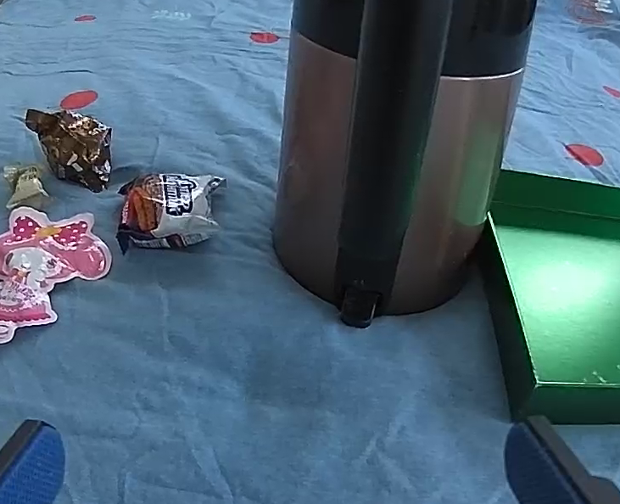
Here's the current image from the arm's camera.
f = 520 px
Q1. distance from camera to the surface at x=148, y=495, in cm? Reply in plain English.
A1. Measured from the camera, the surface at x=148, y=495 is 21.1 cm away.

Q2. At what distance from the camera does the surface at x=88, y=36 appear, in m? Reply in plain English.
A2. The surface at x=88, y=36 lies at roughly 0.706 m from the camera.

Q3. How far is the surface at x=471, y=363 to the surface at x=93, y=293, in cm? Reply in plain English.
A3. The segment joining the surface at x=471, y=363 and the surface at x=93, y=293 has a length of 23.0 cm.

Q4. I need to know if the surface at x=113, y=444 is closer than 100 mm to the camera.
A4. no

